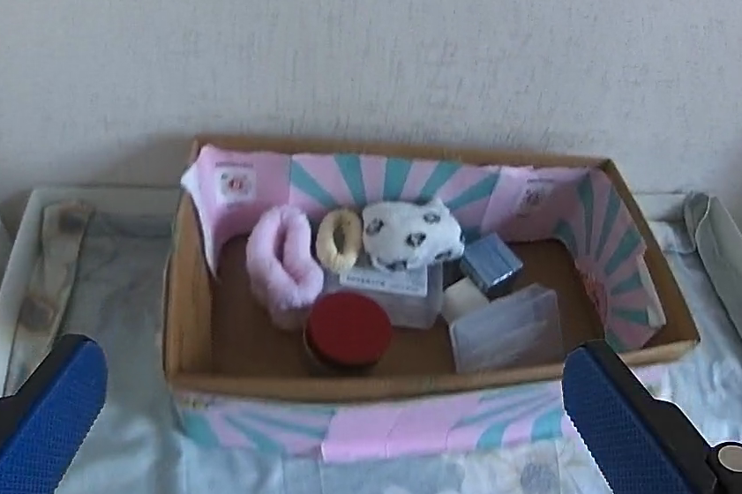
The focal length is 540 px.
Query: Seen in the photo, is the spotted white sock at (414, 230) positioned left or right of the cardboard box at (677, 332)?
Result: left
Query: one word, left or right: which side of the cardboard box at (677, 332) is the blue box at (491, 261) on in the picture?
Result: left
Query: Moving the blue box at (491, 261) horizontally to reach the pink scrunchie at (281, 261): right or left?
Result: left
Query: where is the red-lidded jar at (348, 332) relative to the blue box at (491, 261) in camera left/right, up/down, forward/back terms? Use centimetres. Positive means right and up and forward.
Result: [-11.3, -3.9, -6.7]
